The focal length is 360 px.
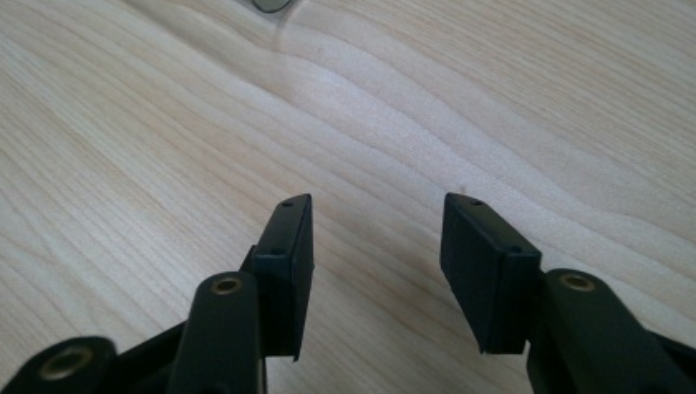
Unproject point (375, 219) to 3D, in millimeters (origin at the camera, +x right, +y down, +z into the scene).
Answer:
(9, 8, 123)

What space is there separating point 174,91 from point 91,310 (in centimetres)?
8.3

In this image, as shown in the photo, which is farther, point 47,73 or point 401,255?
point 47,73

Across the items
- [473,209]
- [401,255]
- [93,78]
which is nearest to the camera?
[473,209]

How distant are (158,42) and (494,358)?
0.554ft

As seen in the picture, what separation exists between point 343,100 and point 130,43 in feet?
0.297

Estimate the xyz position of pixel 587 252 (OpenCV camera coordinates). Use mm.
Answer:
(79, 18, 118)

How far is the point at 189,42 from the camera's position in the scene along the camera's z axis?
0.468 ft

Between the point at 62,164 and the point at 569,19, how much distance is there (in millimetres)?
200

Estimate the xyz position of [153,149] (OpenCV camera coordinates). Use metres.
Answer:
(-0.072, -0.017, 0.133)

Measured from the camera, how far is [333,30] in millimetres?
141

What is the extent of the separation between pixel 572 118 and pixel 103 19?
18.8 centimetres

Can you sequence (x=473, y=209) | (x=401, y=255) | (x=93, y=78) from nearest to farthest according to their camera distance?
1. (x=473, y=209)
2. (x=401, y=255)
3. (x=93, y=78)

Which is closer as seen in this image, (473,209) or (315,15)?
(473,209)

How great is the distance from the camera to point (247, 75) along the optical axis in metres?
0.138

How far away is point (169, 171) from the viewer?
0.130 metres

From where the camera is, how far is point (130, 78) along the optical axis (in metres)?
0.140

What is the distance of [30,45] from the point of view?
14.6 centimetres

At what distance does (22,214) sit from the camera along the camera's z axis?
0.422ft

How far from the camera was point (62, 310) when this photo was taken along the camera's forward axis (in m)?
0.120

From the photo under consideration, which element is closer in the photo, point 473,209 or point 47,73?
point 473,209

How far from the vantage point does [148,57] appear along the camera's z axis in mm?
142

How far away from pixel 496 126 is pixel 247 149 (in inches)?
3.55
